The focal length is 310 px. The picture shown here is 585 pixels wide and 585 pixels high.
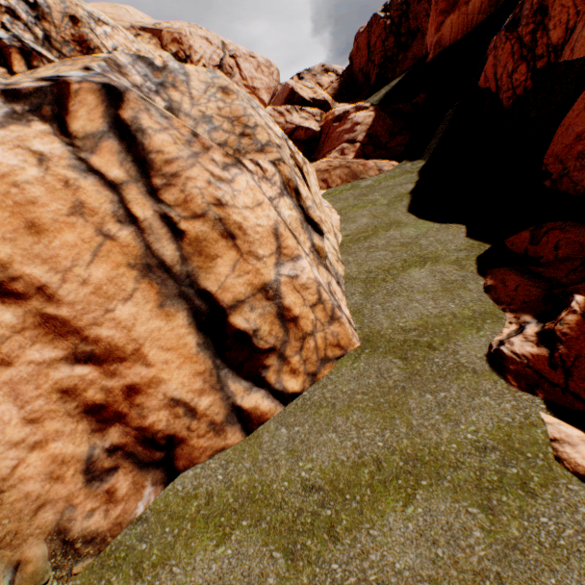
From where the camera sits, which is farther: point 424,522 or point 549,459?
point 549,459

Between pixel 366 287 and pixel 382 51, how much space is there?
46164mm

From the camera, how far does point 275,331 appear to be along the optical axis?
6791 millimetres

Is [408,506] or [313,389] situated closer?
[408,506]

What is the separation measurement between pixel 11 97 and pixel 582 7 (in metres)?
17.9

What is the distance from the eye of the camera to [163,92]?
8393 millimetres

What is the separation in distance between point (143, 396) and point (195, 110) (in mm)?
7504

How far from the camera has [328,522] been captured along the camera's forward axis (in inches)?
188

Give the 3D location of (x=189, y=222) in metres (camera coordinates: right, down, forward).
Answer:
(-2.10, -1.42, 6.29)

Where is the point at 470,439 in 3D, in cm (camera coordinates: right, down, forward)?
(310, 256, 531)

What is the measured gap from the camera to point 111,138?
5999 mm

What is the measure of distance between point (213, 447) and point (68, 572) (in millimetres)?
2615

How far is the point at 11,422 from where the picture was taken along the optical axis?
457 cm

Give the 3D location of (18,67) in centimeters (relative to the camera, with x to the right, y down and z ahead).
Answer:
(-2981, -2448, 3418)

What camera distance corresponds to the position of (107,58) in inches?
298

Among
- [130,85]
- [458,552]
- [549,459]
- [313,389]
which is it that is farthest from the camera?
[130,85]

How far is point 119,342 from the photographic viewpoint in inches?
214

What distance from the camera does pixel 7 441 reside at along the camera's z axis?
4516mm

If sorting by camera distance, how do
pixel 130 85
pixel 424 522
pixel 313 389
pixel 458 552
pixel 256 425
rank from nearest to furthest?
pixel 458 552 < pixel 424 522 < pixel 256 425 < pixel 313 389 < pixel 130 85

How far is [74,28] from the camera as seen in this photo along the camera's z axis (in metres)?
38.3

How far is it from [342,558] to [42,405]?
5.07 m

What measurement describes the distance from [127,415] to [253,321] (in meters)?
2.82
